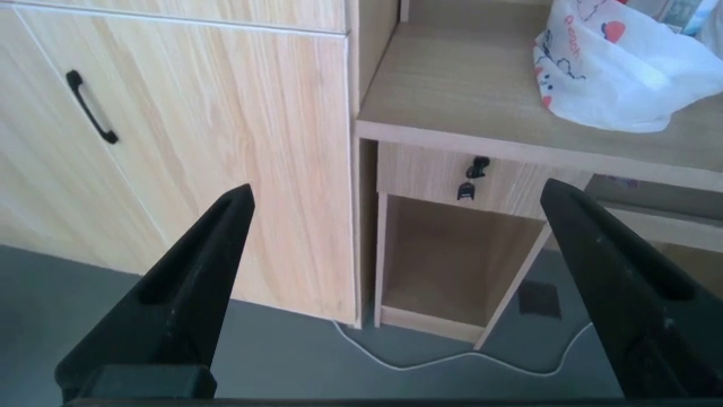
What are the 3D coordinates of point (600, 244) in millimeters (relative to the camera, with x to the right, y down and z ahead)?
(63, 7, 96)

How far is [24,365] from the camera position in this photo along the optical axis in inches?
37.26

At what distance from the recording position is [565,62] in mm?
488

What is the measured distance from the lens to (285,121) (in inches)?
20.15

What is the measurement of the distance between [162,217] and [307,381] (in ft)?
1.72

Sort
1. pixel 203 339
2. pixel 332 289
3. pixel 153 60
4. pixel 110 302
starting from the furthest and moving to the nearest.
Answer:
pixel 110 302 → pixel 332 289 → pixel 153 60 → pixel 203 339

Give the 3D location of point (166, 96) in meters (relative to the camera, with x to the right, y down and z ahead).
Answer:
(-0.278, -0.171, 0.522)

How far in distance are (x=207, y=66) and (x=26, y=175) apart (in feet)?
1.94

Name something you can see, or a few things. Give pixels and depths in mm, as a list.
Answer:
- shopping bag (633, 62): 415 mm

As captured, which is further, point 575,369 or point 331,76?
point 575,369

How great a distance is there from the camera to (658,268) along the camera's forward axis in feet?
0.29

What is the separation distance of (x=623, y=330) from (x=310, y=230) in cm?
61.7

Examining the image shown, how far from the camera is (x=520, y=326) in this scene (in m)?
1.02

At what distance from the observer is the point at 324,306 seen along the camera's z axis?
90.9 cm

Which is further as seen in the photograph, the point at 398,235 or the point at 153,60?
the point at 398,235

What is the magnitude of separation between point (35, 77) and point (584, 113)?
0.78 meters

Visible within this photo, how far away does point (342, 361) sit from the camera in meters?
0.96

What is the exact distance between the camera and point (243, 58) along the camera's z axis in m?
0.45
